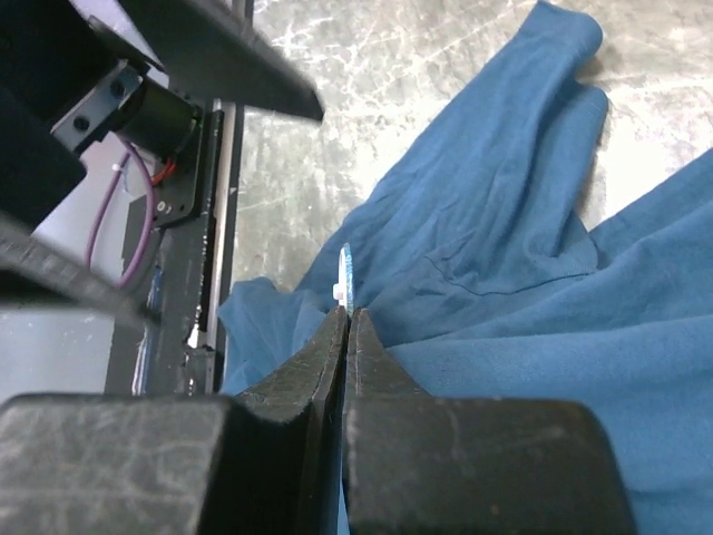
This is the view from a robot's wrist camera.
The distance from the camera to the spot at 355,280 is 28.6 cm.
The distance from the camera to the spot at 309,371 is 9.0 cm.
The distance from the camera to the spot at 363,260 is 28.7 cm.
The distance from the camera to the spot at 513,152 is 24.9 cm.
The distance from the camera to the spot at 322,54 is 38.3 cm.
The distance from the camera to the spot at 8,190 is 14.4 cm.
